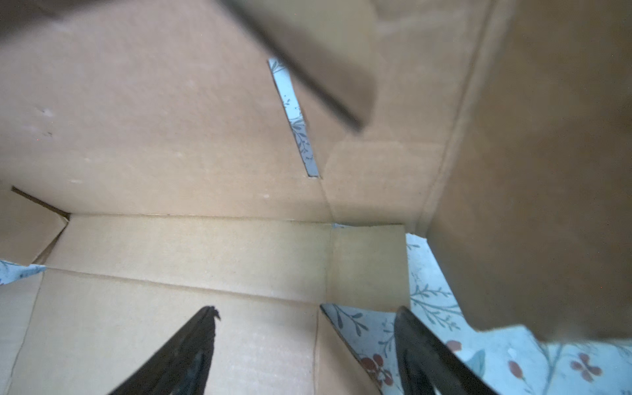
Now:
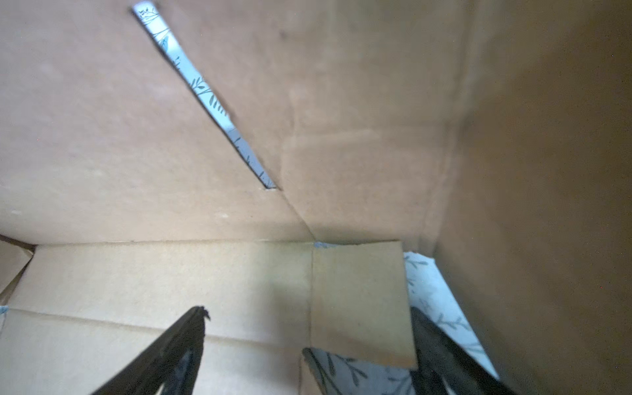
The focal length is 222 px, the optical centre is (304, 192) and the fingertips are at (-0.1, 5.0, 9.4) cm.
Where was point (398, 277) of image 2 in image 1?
[398, 252]
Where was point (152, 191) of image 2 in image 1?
[216, 171]
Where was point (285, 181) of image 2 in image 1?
[326, 172]
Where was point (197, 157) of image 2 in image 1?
[267, 150]
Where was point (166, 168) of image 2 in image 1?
[238, 155]
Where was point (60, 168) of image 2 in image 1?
[148, 148]
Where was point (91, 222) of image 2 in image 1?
[143, 194]
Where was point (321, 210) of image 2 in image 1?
[347, 196]
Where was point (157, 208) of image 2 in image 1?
[211, 186]
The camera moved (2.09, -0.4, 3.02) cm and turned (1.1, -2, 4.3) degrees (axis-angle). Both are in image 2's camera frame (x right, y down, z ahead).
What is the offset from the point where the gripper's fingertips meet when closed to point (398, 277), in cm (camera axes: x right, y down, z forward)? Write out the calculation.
In image 1: (398, 252)
Lens distortion: small
Corrected for the turn = (398, 252) rotated by (-1.1, 2, -4.3) degrees = (412, 250)
Disparity in y = 250 − 277 = -27 px
Pixels from centre = 250 − 192 = 58 px
Depth = (focal length × move down − pixels from centre × move ahead) ÷ disparity = (222 × (-0.4) − 58 × 3.02) ÷ (-27) = (-88.8 − 175.16) ÷ (-27) = -263.96 ÷ (-27) = 9.8 cm
Right of the camera ≈ 4.2 cm
Down from the camera ≈ 3.5 cm
Offset = (right, down, depth) − fingertips = (4.2, 3.5, 9.8) − (-0.1, 5.0, 9.4) = (4.3, -1.5, 0.4) cm
Would the fingertips close on that exact spot? maybe
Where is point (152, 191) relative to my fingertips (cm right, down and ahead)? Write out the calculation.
In image 1: (216, 171)
Lens distortion: small
Corrected for the turn = (216, 171) rotated by (-1.1, 2, -4.3) degrees = (224, 182)
Disparity in x = 224 − 152 = 72 px
Pixels from centre = 224 − 304 = -80 px
Depth = (focal length × move right − pixels from centre × move ahead) ÷ disparity = (222 × 2.09 − (-80) × 3.02) ÷ 72 = (463.98 − (-241.6)) ÷ 72 = 705.58 ÷ 72 = 9.8 cm
Right of the camera = (x − centre x) × depth ÷ focal length = (152 − 304) × 9.8 ÷ 222 = -6.7 cm
Down from the camera = (y − centre y) × depth ÷ focal length = (191 − 192) × 9.8 ÷ 222 = 0.0 cm
Offset = (right, down, depth) − fingertips = (-6.7, 0.0, 9.8) − (-0.1, 5.0, 9.4) = (-6.6, -5.0, 0.4) cm
Would the fingertips close on that exact spot? no
